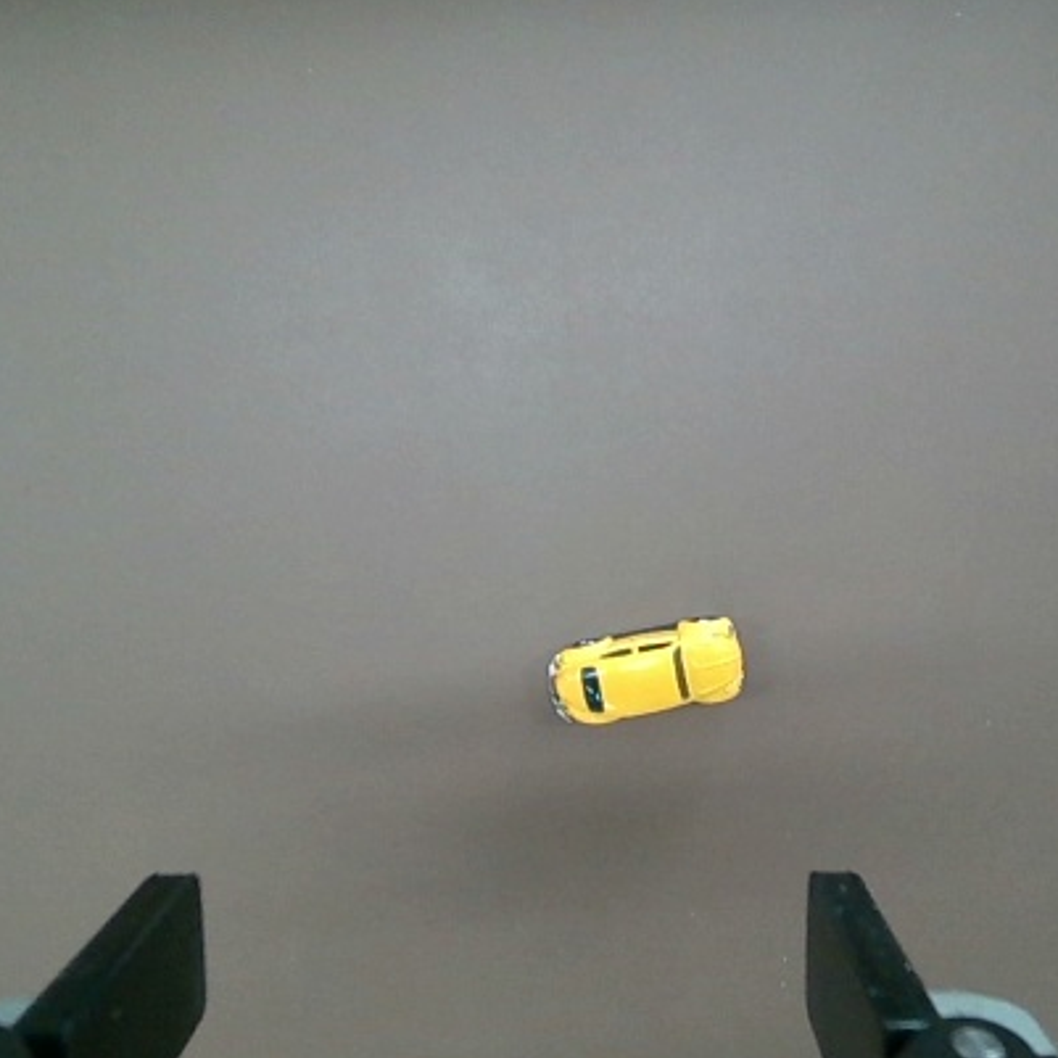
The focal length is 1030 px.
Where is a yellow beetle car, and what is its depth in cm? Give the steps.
Position in the image: (660, 668)
Edges: (553, 689), (740, 654)
Size in the image = √((740 − 553)² + (689 − 654)²) = 190 px
Real size ≈ 10.7 cm
Distance = focal length × real size ÷ size in the image = 1030 × 10.7 ÷ 190 = 58.0 cm
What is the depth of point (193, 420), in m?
0.584
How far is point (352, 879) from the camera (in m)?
0.599
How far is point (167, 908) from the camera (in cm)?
14.5
